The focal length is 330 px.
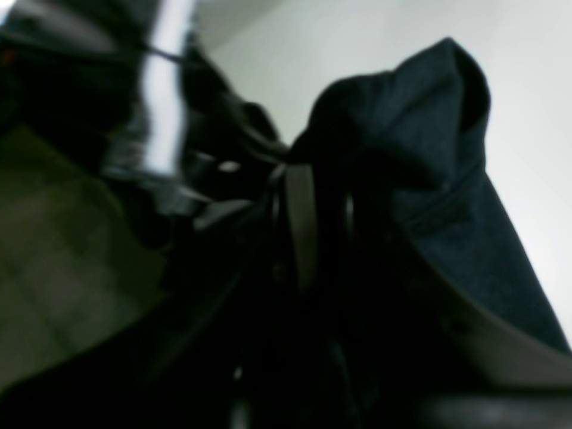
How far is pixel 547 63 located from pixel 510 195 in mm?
139

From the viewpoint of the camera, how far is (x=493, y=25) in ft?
0.905

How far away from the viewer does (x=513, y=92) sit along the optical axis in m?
0.247

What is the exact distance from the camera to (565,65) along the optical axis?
25.2cm

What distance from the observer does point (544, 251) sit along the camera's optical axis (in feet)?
0.648

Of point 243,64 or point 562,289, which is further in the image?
point 243,64

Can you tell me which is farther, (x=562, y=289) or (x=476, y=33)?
(x=476, y=33)

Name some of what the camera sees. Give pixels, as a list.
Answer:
- t-shirt (414, 149)

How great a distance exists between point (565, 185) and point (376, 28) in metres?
0.202

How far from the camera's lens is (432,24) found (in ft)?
0.931

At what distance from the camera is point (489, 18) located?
0.919 feet

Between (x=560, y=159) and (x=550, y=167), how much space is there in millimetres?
12

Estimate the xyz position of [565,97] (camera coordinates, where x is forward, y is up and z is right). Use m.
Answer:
(0.240, 0.095, 0.227)

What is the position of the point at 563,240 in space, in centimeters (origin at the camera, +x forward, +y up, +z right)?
(19.9, -1.7, 18.6)

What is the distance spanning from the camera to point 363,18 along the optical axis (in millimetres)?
294

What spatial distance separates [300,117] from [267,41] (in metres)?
0.088

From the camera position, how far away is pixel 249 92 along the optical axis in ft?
0.899
